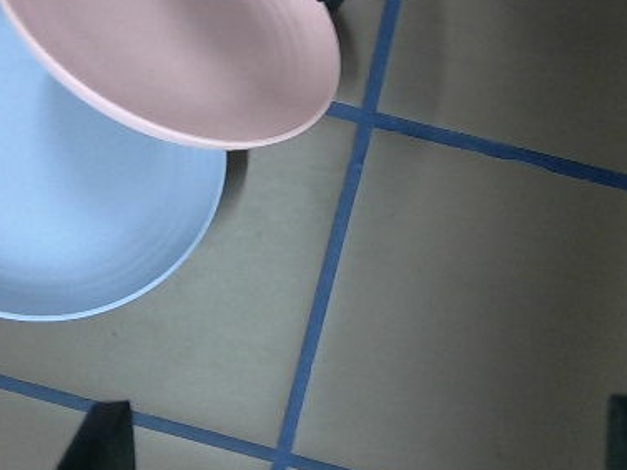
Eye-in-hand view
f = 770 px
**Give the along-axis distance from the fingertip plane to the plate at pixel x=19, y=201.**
About 298 mm

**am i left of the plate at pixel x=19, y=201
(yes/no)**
No

